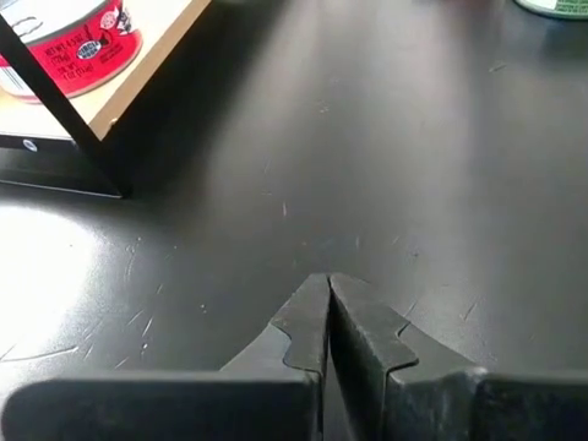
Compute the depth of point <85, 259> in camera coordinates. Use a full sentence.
Point <85, 259> lies at roughly 199 mm from the camera.
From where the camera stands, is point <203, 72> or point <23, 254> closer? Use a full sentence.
Between point <203, 72> and point <23, 254>, the lens is nearest to point <23, 254>.
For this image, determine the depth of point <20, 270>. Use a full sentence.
The distance from the camera to point <20, 270> is 203 mm.
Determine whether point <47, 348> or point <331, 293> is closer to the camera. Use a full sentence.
Of the two, point <47, 348> and point <331, 293>, the one nearest the camera is point <331, 293>.
